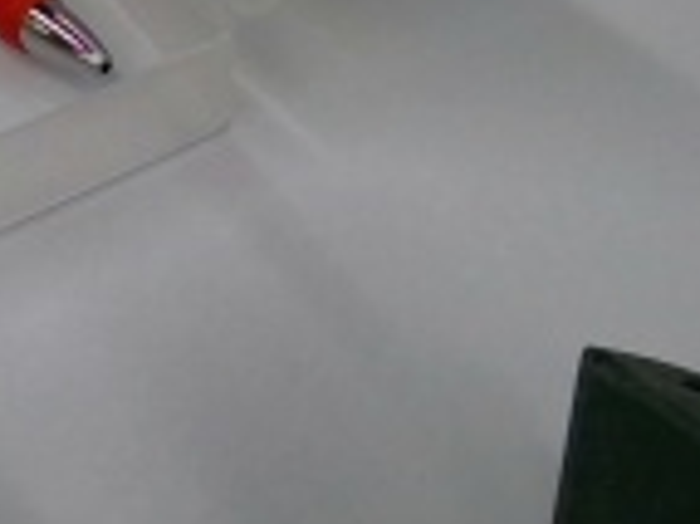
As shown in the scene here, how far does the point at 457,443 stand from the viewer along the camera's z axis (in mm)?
142

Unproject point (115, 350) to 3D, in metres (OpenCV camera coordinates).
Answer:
(-0.033, 0.012, 0.146)

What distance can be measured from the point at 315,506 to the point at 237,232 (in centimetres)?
4.5

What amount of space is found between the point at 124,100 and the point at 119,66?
24 millimetres

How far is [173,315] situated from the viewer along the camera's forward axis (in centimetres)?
15.0

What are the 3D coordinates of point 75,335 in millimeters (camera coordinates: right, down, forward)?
(-39, 10, 147)

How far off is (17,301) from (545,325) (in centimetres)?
7.4

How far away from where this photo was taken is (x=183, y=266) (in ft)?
0.512

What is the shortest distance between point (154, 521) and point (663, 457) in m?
0.067

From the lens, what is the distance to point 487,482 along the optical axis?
13.9 centimetres

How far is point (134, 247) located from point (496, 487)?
6.1 centimetres

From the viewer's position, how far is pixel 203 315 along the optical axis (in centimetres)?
15.1

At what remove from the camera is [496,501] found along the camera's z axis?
13.7cm

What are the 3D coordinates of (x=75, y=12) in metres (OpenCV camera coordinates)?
(-0.049, -0.045, 0.188)

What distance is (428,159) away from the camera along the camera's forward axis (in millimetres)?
172

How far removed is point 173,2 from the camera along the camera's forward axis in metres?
0.190

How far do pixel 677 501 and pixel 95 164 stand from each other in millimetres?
104

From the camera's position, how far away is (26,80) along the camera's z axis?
0.581 feet
